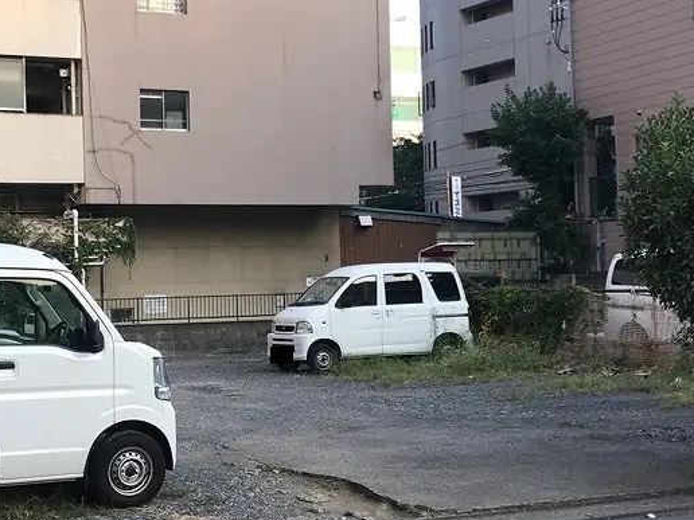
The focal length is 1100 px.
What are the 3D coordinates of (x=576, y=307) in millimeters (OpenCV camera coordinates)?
(4114, 846, 20606)

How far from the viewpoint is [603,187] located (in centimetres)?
3290

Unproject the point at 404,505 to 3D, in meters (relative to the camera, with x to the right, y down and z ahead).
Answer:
(0.42, 1.87, 8.49)

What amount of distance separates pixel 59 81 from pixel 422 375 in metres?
13.6

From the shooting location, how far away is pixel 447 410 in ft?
46.2

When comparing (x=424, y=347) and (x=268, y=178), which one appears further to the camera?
(x=268, y=178)

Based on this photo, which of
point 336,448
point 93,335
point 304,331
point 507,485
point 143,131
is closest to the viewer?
point 93,335

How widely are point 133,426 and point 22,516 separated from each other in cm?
101

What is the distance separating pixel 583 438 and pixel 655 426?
52.9 inches

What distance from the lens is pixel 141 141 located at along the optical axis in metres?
26.6

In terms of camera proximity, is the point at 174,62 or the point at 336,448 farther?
the point at 174,62

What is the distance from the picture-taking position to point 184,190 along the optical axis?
2715 centimetres

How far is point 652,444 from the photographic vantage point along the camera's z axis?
11431mm

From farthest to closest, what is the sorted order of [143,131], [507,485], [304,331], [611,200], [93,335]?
1. [611,200]
2. [143,131]
3. [304,331]
4. [507,485]
5. [93,335]

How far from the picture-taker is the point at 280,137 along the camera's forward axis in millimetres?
28277

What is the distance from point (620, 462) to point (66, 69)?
19.7 m

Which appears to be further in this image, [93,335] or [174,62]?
[174,62]

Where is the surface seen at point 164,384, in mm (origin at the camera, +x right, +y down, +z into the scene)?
(-1343, 923, 8029)

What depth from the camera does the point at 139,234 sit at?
28.2m

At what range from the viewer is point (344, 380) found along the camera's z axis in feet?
58.9

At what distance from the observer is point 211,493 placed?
8.73m

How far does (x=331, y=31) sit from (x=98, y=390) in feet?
74.4

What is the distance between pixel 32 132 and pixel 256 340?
7252mm
